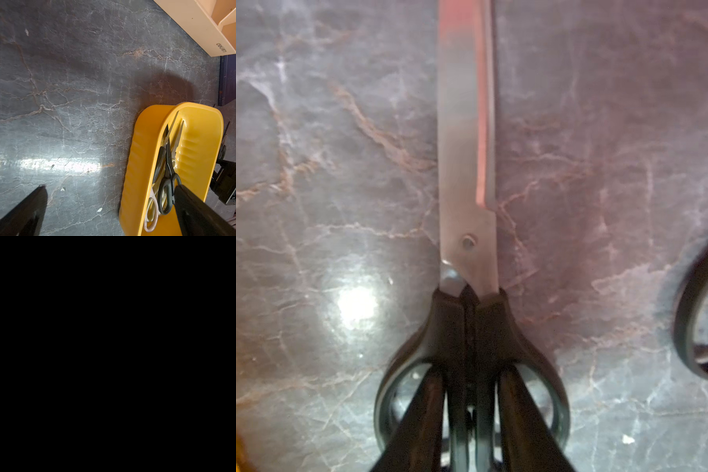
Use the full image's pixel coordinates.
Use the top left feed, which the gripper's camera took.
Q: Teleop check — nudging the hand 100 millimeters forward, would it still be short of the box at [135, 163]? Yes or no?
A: no
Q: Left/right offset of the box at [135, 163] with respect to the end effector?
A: right by 38 millimeters
